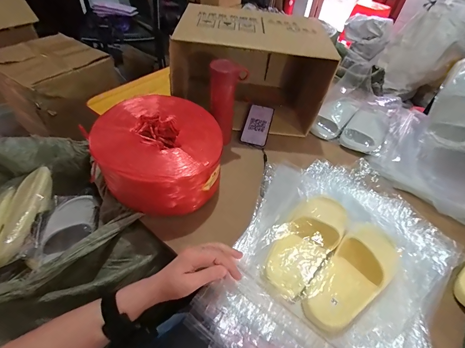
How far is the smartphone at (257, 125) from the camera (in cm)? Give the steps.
Edges: (262, 106), (251, 144)
Real span across the line of sight ≈ 12.2 cm
Apparent span = √((262 − 251)² + (144 − 106)²) = 40 px
Focal length ≈ 250 px
Distance = focal length × real span / apparent span = 250 × 12.2 / 40 = 76.2 cm
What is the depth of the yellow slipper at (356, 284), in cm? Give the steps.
Edges: (385, 233), (316, 325)
Real span across the line of sight ≈ 20.5 cm
Apparent span = √((385 − 316)² + (325 − 233)²) = 115 px
Distance = focal length × real span / apparent span = 250 × 20.5 / 115 = 44.6 cm
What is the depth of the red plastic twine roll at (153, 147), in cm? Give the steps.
Edges: (82, 131), (222, 131)
Real span across the line of sight ≈ 33.0 cm
Apparent span = 222 − 82 = 140 px
Distance = focal length × real span / apparent span = 250 × 33.0 / 140 = 58.9 cm
